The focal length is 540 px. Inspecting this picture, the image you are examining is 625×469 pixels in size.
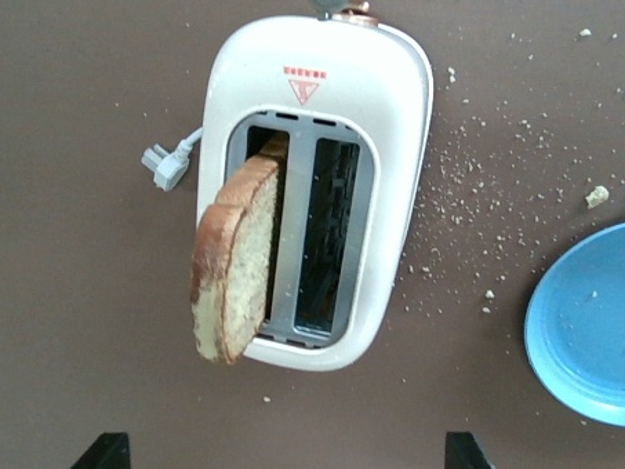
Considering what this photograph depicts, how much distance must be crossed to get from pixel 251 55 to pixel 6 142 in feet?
1.183

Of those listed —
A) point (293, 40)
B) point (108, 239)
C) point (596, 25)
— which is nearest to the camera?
point (293, 40)

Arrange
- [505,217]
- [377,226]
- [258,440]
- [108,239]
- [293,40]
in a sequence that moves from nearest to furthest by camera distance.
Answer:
[293,40], [377,226], [505,217], [108,239], [258,440]

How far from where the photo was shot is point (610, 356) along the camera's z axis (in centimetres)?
47.0

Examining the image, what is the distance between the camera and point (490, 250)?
466 millimetres

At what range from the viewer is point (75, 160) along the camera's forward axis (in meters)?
0.523

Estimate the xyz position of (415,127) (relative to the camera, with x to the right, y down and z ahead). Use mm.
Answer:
(58, -60, 301)

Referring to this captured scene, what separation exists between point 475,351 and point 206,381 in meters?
0.286

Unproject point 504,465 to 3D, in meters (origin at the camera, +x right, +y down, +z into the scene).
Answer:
(0.197, 0.238, 0.540)

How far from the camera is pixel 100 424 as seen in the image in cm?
63.9

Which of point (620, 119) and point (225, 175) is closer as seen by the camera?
point (225, 175)

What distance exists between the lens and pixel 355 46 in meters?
0.287

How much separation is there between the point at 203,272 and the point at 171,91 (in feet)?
0.893

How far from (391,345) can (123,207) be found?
0.295 m

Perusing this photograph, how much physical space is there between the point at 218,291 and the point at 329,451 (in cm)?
38.7

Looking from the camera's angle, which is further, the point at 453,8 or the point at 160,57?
the point at 160,57

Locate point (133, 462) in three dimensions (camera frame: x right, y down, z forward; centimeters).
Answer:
(-21.9, 27.9, 65.0)

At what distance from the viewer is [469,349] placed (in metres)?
0.503

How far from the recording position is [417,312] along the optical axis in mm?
501

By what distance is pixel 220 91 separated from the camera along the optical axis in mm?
304

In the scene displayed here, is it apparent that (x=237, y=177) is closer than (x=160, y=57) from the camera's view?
Yes

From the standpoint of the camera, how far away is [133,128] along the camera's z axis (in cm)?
49.8

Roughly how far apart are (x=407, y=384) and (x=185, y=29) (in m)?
0.389
